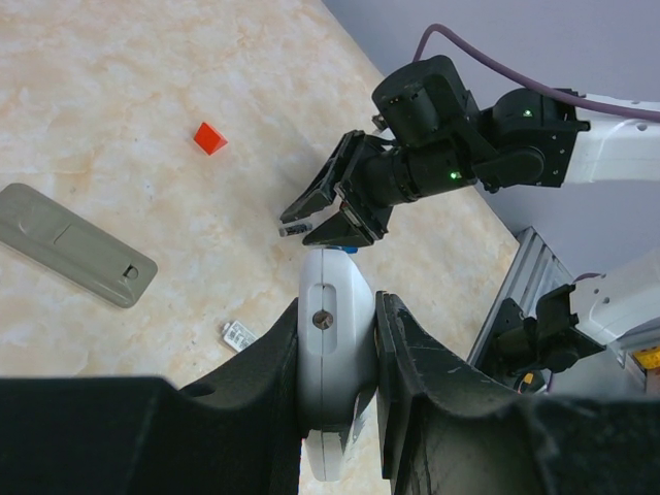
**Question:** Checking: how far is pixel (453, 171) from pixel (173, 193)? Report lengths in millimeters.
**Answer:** ~278 millimeters

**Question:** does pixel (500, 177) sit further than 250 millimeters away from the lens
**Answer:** Yes

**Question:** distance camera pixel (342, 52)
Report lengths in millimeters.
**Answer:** ~741 millimeters

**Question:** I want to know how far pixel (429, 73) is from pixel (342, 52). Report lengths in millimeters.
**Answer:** ~433 millimeters

